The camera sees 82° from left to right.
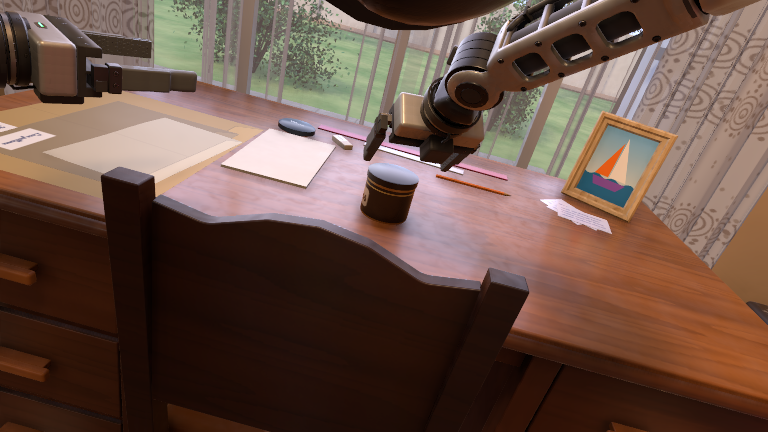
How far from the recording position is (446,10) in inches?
3.95

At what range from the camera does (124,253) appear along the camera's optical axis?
439 mm

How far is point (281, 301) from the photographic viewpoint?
0.461m

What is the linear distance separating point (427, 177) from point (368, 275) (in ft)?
1.777

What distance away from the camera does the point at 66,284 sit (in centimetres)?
62.7

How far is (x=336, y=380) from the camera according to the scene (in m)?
0.498

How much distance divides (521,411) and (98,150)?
0.749 m

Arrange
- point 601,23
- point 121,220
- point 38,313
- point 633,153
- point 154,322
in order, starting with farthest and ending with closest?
point 633,153 > point 38,313 > point 154,322 > point 121,220 > point 601,23

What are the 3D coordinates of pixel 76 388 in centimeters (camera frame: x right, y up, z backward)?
(-49.9, -28.0, -72.0)

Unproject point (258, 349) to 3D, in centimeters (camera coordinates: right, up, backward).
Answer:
(-14.0, -14.8, -49.3)

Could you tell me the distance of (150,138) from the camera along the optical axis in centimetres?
78.5

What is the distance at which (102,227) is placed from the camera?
54.7 cm

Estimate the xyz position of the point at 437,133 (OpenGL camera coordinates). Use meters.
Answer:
(0.063, 0.097, -0.522)

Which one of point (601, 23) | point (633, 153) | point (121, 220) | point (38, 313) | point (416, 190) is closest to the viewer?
point (601, 23)

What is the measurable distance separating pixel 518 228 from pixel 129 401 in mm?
660

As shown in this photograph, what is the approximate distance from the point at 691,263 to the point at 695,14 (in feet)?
2.362

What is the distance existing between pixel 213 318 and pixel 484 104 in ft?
1.202

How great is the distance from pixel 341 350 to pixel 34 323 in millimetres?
518

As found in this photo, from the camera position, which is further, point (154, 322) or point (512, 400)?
point (512, 400)

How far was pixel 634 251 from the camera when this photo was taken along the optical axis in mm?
852

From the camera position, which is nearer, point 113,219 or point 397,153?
point 113,219

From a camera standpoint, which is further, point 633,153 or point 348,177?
point 633,153

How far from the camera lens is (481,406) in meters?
0.770
